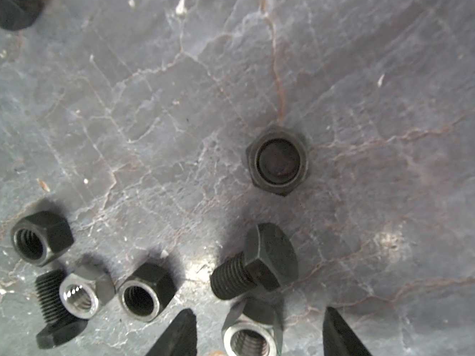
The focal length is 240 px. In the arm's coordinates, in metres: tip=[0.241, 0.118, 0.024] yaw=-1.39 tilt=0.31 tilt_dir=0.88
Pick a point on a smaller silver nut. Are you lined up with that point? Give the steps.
Smaller silver nut: pixel (83, 295)
Going straight down, the gripper lands at: (258, 318)
Gap right in the image: about -0.087 m
Gap up in the image: about -0.004 m
Image right, in the arm's axes = (cos(yaw), sin(yaw)) = (cos(-1.39), sin(-1.39)) = (0.180, -0.984)
Image up, in the arm's axes = (-sin(yaw), cos(yaw)) = (0.984, 0.180)
Move = gap right * image right + gap up * image up = -0.087 * (0.180, -0.984) + (-0.004) * (0.984, 0.180) = (-0.020, 0.085) m
Target = tip + move = (0.241, 0.118) + (-0.020, 0.085) = (0.221, 0.203) m
Distance to move = sqrt((-0.020)^2 + 0.085^2) = 0.087 m
Lined up (within 0.02 m)? 0.087 >= 0.02, so no
